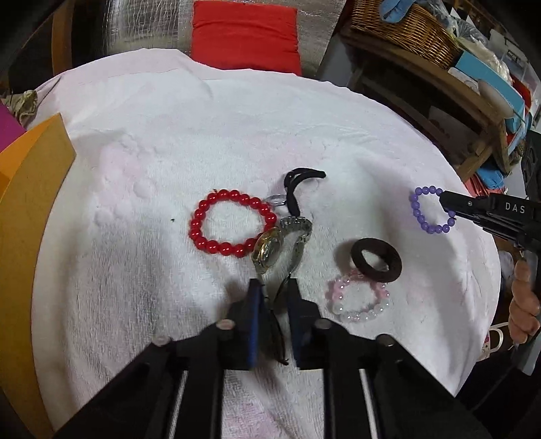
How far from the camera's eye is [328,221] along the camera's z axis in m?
0.17

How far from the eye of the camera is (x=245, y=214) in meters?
0.16

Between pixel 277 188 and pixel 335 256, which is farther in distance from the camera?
pixel 277 188

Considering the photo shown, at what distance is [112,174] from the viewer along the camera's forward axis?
15.1 centimetres

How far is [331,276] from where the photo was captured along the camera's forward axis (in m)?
0.14

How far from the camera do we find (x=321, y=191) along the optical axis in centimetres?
18.8

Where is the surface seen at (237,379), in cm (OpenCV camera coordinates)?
(-1.8, 8.3, 9.5)

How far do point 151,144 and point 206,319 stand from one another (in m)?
0.18

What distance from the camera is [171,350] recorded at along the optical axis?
6.3cm

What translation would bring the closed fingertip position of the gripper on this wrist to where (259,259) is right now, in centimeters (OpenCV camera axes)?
(-0.7, -1.7, 0.5)

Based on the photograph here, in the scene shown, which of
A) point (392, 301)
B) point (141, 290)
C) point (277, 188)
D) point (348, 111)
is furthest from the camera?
point (348, 111)

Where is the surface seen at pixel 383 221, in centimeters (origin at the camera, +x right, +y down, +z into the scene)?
(11.3, -1.1, 18.6)

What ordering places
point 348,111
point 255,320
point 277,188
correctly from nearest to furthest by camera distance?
1. point 255,320
2. point 277,188
3. point 348,111

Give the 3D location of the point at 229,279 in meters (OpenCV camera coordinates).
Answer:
(-0.026, 0.031, 0.130)

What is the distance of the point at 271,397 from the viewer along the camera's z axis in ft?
0.30

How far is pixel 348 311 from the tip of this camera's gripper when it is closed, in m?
0.06

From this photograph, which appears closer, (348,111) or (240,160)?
(240,160)

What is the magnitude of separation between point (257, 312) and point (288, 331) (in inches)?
1.45

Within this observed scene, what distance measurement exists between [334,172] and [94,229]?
0.23 meters

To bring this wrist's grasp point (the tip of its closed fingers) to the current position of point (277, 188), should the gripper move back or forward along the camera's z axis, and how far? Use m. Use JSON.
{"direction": "forward", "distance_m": 0.049}

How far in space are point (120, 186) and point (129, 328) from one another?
123mm

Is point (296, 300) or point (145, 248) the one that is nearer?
point (296, 300)

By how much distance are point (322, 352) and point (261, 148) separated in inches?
7.50

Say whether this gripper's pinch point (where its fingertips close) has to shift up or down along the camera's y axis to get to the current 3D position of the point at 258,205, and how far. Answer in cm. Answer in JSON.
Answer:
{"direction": "up", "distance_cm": 5.6}

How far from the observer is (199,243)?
0.14 m

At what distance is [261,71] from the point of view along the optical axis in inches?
16.81

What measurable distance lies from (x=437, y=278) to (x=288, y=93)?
391 millimetres
